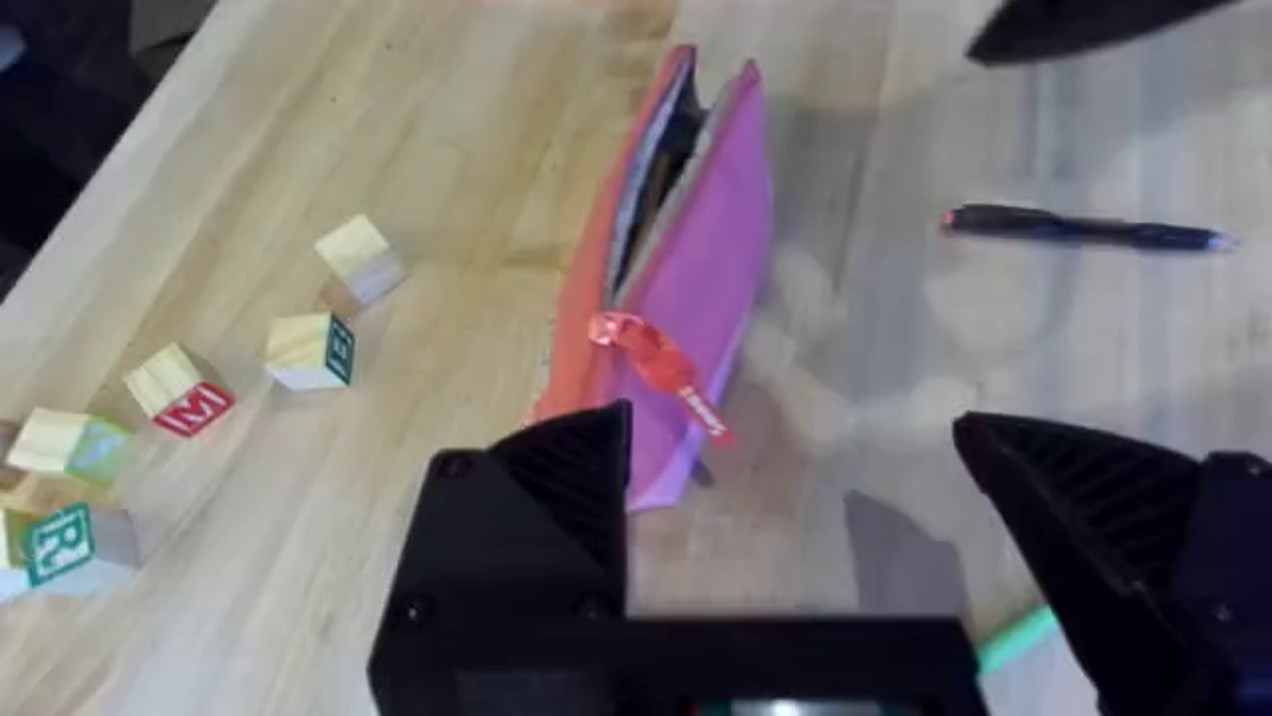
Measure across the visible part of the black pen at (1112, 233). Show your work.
Actual size ≈ 14.8 cm
Opposite edges: (943, 215), (1235, 246)
Size in pixels = √((1235 - 943)² + (246 - 215)²) = 294 px
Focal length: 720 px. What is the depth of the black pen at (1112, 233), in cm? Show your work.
Depth = focal length × actual size / size in pixels = 720 × 14.8 / 294 = 36.2 cm
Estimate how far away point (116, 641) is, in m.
0.330
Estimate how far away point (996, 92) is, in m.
0.431
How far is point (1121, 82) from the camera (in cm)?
42.8
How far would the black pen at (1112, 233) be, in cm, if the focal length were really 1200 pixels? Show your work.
Depth = focal length × actual size / size in pixels = 1200 × 14.8 / 294 = 60.4 cm
